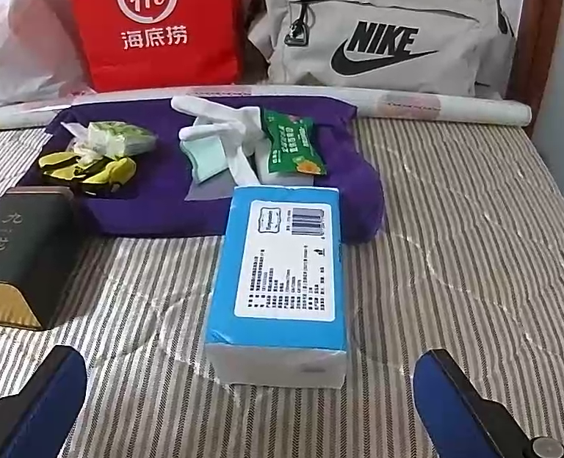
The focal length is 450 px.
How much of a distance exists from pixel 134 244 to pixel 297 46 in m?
0.34

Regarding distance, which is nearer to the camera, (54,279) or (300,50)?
(54,279)

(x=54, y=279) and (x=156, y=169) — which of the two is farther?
(x=156, y=169)

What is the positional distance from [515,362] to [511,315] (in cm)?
4.9

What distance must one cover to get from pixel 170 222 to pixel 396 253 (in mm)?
208

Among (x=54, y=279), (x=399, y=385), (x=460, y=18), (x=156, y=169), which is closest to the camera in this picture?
(x=399, y=385)

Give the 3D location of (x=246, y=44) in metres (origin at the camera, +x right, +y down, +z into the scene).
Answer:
(-0.050, -0.274, 0.630)

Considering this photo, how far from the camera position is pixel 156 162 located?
500mm

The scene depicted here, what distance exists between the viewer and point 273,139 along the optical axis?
18.04 inches

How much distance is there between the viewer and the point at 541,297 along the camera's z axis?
0.37m

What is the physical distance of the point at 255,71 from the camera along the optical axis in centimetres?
66.0

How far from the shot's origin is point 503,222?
0.44 meters

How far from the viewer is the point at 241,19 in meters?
0.61

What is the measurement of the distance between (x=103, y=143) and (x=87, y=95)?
18.2 centimetres

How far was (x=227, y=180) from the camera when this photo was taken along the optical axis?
448 mm

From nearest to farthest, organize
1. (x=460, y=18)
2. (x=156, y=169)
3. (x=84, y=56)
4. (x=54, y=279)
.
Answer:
(x=54, y=279) → (x=156, y=169) → (x=460, y=18) → (x=84, y=56)

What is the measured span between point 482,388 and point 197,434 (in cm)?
21.1

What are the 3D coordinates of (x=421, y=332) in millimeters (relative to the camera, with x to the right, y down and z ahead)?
(112, 82, 343)

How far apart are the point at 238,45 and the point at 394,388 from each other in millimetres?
495

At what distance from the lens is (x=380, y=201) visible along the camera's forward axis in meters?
0.40

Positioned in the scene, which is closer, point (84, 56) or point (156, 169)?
point (156, 169)

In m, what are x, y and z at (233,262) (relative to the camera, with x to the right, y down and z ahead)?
(-0.034, 0.024, 0.318)

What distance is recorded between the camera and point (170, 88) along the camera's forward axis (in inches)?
22.58
